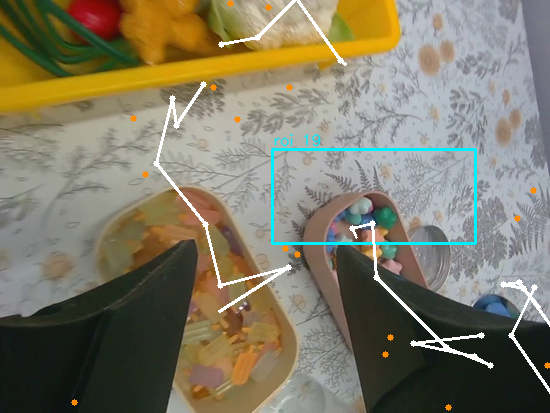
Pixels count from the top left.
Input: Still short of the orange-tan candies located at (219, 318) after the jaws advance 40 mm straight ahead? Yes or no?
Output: No.
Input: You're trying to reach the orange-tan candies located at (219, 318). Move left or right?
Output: left
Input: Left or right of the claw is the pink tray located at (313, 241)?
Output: right
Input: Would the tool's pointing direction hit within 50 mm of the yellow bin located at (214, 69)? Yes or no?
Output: Yes.
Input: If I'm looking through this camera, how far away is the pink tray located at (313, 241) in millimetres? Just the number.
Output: 313
